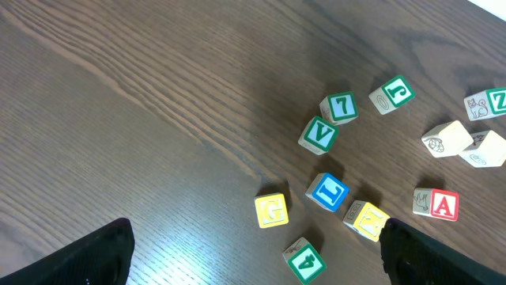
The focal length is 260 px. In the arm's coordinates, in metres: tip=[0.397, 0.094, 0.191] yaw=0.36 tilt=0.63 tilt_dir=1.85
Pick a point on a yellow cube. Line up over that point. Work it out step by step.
Yellow cube: pixel (269, 203)
Spot straight below the gripper: (243, 203)
Gap right in the image ≈ 0.026 m
Gap up in the image ≈ 0.002 m
Image right, in the arm's axes = (cos(yaw), sin(yaw)) = (cos(0.36), sin(0.36)) = (0.936, 0.352)
Image up, in the arm's axes = (-sin(yaw), cos(yaw)) = (-0.352, 0.936)
Move = gap right * image right + gap up * image up = 0.026 * (0.936, 0.352) + 0.002 * (-0.352, 0.936) = (0.024, 0.011) m
Goal = tip + move = (0.397, 0.094) + (0.024, 0.011) = (0.421, 0.105) m
Distance to move = sqrt(0.024^2 + 0.011^2) = 0.026 m
Lined up already (within 0.02 m)? 0.026 >= 0.02, so no
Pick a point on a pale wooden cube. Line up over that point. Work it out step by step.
Pale wooden cube: pixel (447, 139)
Spot straight below the gripper: (243, 203)
Gap right in the image ≈ 0.221 m
Gap up in the image ≈ 0.072 m
Image right, in the arm's axes = (cos(yaw), sin(yaw)) = (cos(0.36), sin(0.36)) = (0.936, 0.352)
Image up, in the arm's axes = (-sin(yaw), cos(yaw)) = (-0.352, 0.936)
Move = gap right * image right + gap up * image up = 0.221 * (0.936, 0.352) + 0.072 * (-0.352, 0.936) = (0.182, 0.145) m
Goal = tip + move = (0.397, 0.094) + (0.182, 0.145) = (0.579, 0.239) m
Distance to move = sqrt(0.182^2 + 0.145^2) = 0.233 m
Lined up already (within 0.02 m)? 0.233 >= 0.02, so no
